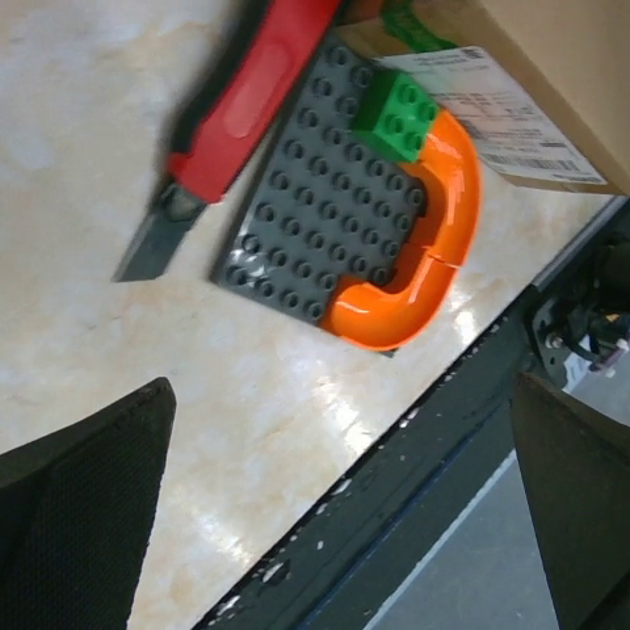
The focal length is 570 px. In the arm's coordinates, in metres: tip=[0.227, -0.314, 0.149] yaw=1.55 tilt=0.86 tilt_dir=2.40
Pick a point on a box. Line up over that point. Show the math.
Box: at (562, 75)
Spot straight below the gripper: (160, 295)
Offset right in the picture ≈ 0.137 m
Offset up in the picture ≈ 0.094 m
Picture right, in the arm's axes = (cos(yaw), sin(yaw)) = (cos(1.55), sin(1.55)) = (0.021, 1.000)
Picture up, in the arm's axes = (-sin(yaw), cos(yaw)) = (-1.000, 0.021)
Move = offset right * picture right + offset up * picture up = 0.137 * (0.021, 1.000) + 0.094 * (-1.000, 0.021) = (-0.091, 0.139) m
Target = tip + move = (0.227, -0.314) + (-0.091, 0.139) = (0.136, -0.175) m
Distance to move = sqrt((-0.091)^2 + 0.139^2) = 0.166 m
Lined up before the move (within 0.02 m)? 0.166 >= 0.02, so no
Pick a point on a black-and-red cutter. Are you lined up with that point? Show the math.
Black-and-red cutter: at (226, 121)
Spot straight below the gripper: (160, 295)
Offset right in the picture ≈ 0.024 m
Offset up in the picture ≈ 0.075 m
Picture right, in the arm's axes = (cos(yaw), sin(yaw)) = (cos(1.55), sin(1.55)) = (0.021, 1.000)
Picture up, in the arm's axes = (-sin(yaw), cos(yaw)) = (-1.000, 0.021)
Move = offset right * picture right + offset up * picture up = 0.024 * (0.021, 1.000) + 0.075 * (-1.000, 0.021) = (-0.074, 0.026) m
Target = tip + move = (0.227, -0.314) + (-0.074, 0.026) = (0.153, -0.288) m
Distance to move = sqrt((-0.074)^2 + 0.026^2) = 0.078 m
Lined up (within 0.02 m)? 0.078 >= 0.02, so no
